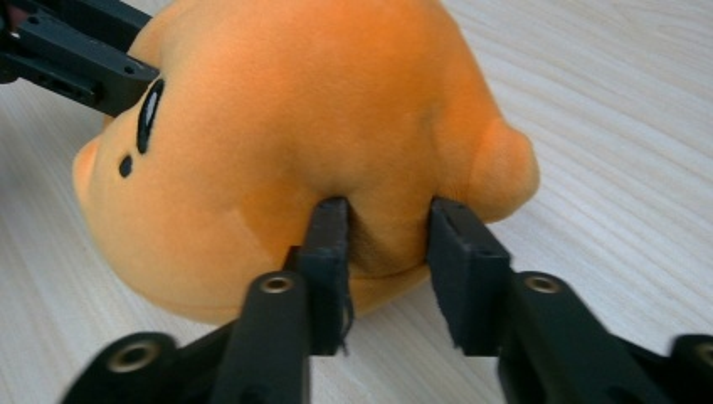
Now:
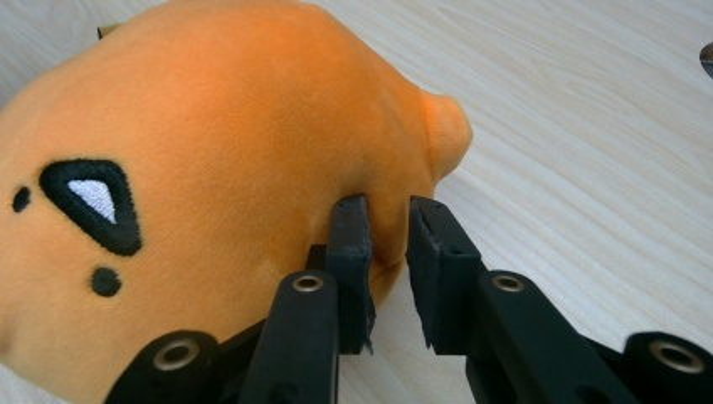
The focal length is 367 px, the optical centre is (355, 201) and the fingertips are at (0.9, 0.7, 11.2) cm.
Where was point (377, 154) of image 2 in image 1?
[457, 81]
